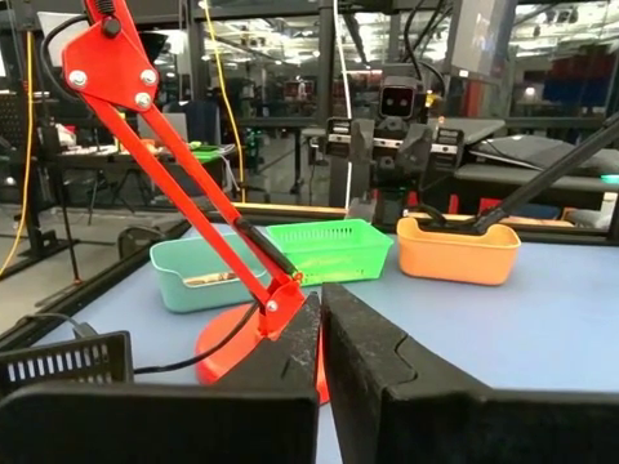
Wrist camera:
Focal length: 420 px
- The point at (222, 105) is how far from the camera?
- 3.07 meters
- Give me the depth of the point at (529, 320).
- 0.48 meters
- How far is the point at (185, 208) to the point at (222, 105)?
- 2.99 meters
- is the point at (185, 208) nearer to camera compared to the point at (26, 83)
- yes
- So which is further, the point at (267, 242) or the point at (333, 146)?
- the point at (333, 146)
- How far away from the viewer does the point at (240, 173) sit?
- 2.71 meters
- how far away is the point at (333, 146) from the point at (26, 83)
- 1.86 meters
